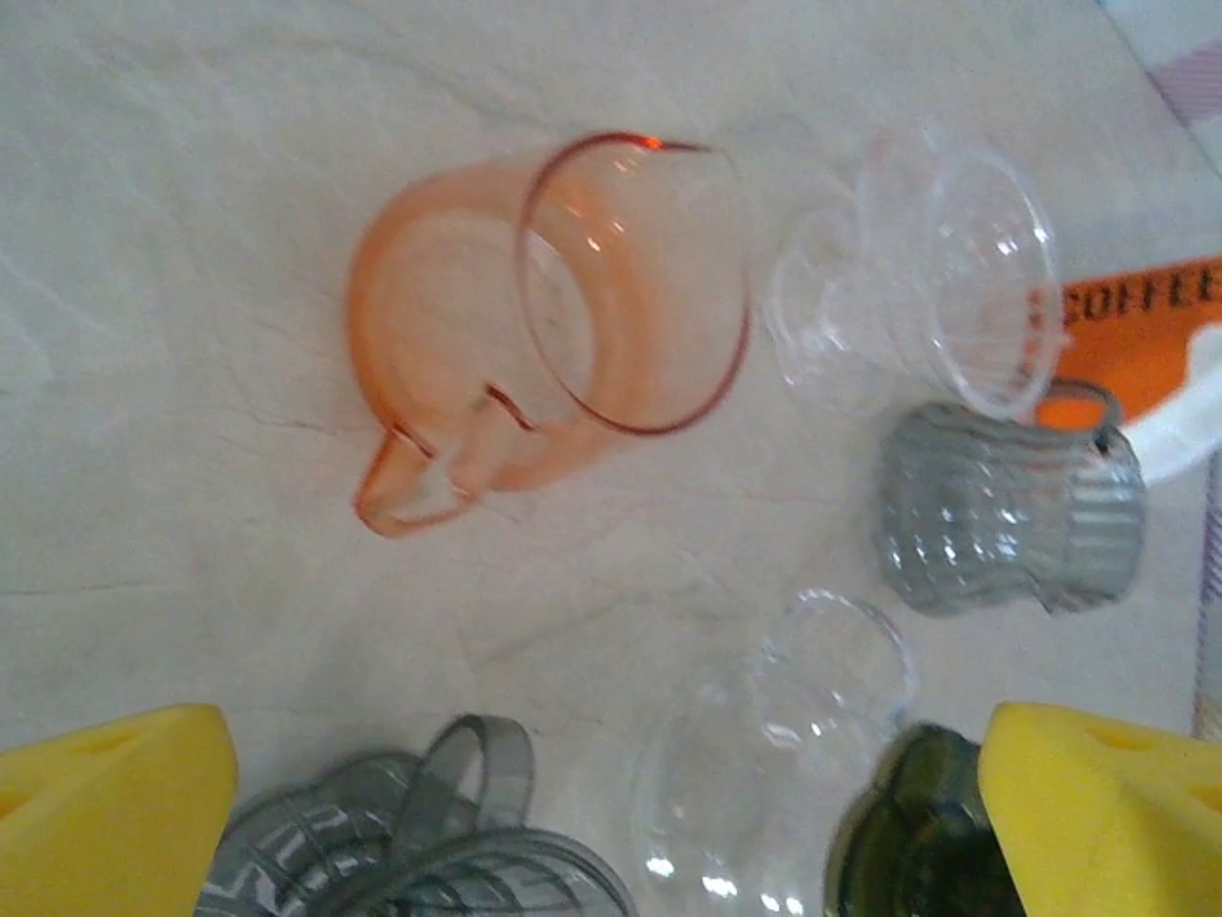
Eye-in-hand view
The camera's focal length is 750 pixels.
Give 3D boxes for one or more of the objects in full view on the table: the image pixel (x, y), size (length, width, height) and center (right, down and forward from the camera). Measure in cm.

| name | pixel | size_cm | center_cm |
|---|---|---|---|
| orange glass mug | [510, 321] | [20.4, 11.3, 7.2] | [0.3, -5.6, 24.3] |

